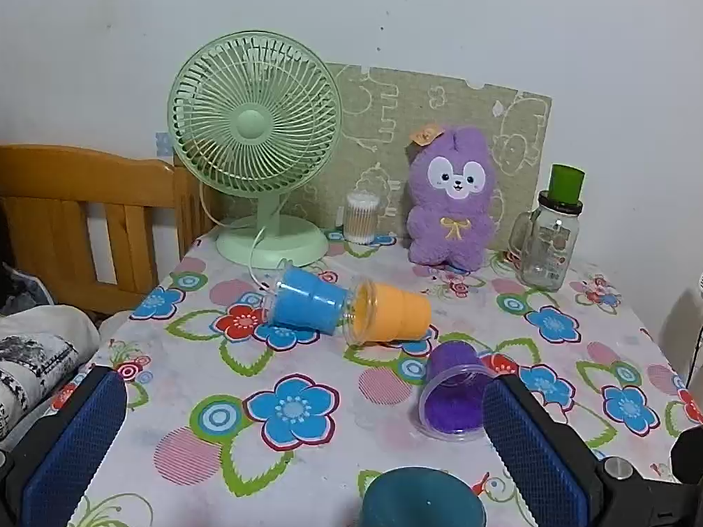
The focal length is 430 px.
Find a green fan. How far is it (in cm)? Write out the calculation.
Position in the image: (255, 150)
Endpoints: (176, 149), (331, 149)
Apparent size = 331 - 176 = 155 px
Actual size ≈ 20.2 cm
Depth = focal length × actual size / apparent size = 430 × 20.2 / 155 = 56.0 cm
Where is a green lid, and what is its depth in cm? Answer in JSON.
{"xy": [566, 185], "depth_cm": 52.8}
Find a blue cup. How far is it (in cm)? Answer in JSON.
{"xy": [308, 303], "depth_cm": 46.0}
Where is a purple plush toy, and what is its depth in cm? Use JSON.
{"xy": [450, 195], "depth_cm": 61.0}
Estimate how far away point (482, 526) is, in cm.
16.2
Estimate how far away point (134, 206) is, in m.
0.776
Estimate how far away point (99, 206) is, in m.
0.813
